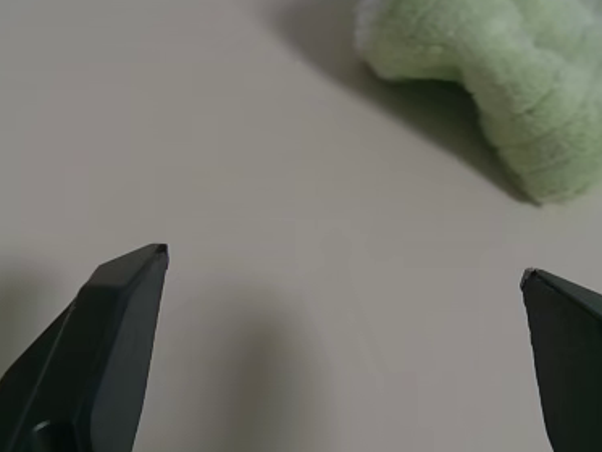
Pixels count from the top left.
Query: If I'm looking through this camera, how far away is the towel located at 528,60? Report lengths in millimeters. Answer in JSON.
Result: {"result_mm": 216}
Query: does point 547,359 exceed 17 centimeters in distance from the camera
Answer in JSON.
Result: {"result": false}
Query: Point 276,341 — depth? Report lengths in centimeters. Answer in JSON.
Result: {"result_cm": 18.3}
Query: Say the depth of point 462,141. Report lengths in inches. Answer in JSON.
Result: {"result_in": 9.7}
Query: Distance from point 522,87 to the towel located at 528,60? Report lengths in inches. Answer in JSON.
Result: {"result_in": 0.4}
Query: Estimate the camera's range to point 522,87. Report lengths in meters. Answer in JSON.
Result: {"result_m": 0.212}
